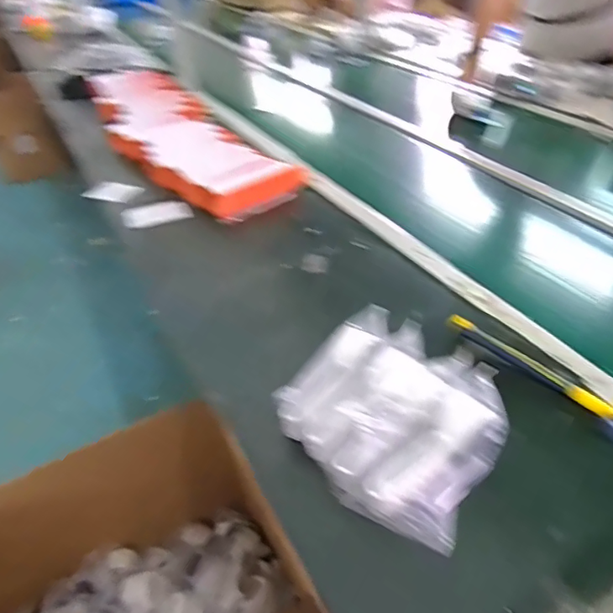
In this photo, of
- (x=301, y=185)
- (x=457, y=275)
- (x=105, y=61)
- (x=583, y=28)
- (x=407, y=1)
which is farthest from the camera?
(x=407, y=1)

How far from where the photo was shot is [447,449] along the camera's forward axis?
541 millimetres

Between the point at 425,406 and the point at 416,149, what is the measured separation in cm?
195.5

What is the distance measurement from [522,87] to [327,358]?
3.997 feet

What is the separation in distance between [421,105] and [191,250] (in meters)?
1.27

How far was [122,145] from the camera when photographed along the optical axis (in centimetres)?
125.3

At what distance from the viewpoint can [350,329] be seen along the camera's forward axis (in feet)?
2.19

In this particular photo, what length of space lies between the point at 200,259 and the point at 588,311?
1314 millimetres

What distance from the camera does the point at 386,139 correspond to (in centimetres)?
237.1

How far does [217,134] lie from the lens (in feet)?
4.20

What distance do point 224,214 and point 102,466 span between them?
19.89 inches

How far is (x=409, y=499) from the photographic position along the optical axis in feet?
1.66

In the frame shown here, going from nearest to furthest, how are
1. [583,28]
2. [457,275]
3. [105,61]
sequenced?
[457,275] < [583,28] < [105,61]

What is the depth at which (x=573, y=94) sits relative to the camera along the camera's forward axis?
1.40m

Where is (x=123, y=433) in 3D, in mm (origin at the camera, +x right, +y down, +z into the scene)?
(-298, 208, 861)

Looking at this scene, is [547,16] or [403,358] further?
[547,16]

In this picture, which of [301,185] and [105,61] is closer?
[301,185]

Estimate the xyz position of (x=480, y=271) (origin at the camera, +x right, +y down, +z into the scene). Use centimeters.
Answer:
(66.0, -13.2, 195.6)

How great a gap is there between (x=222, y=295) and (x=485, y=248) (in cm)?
99.6

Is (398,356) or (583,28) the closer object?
(398,356)

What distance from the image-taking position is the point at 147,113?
144.3 cm

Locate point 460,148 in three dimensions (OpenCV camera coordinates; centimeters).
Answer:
(53.3, -54.6, 179.2)

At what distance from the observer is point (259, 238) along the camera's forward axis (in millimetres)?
1077
